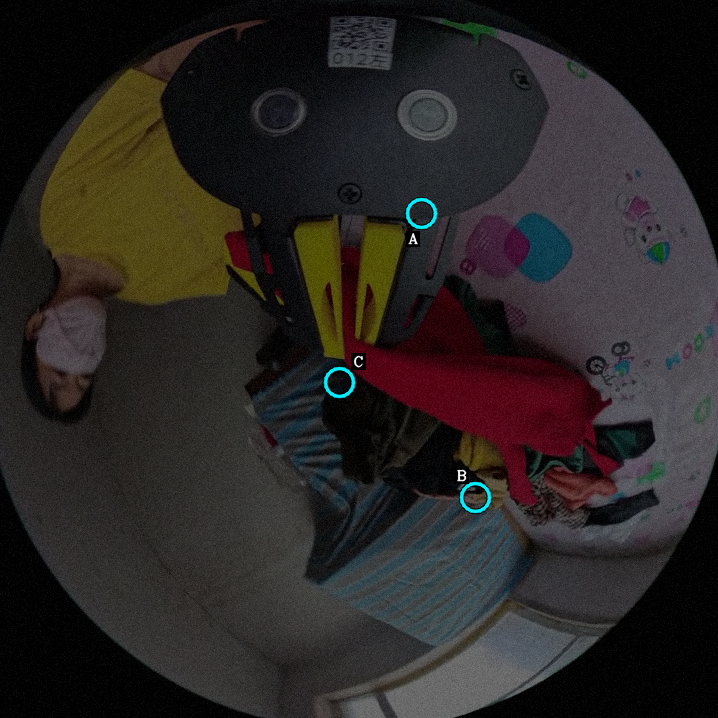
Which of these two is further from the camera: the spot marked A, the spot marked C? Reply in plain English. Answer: The spot marked C is deeper.
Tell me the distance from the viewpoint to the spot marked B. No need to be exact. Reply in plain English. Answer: Approximately 24 inches.
